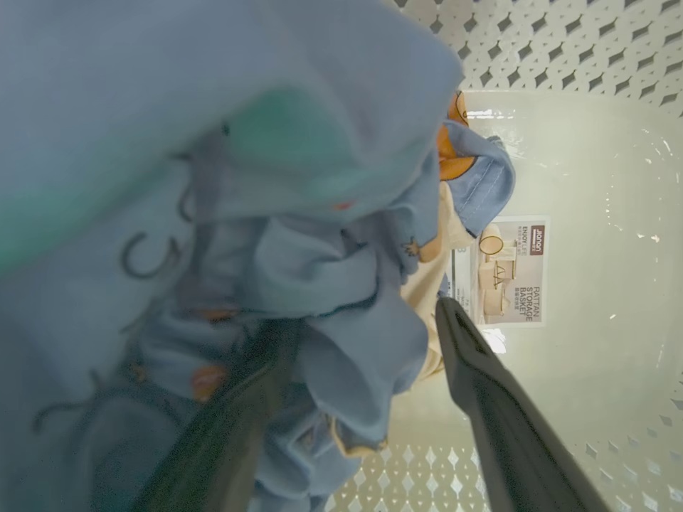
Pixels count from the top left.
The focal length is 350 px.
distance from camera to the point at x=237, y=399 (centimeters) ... 7.4
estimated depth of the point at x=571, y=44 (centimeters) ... 11.2
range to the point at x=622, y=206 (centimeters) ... 14.9
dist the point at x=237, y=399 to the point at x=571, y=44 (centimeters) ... 15.0
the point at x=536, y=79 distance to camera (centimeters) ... 13.4
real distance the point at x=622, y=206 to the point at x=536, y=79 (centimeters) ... 7.3
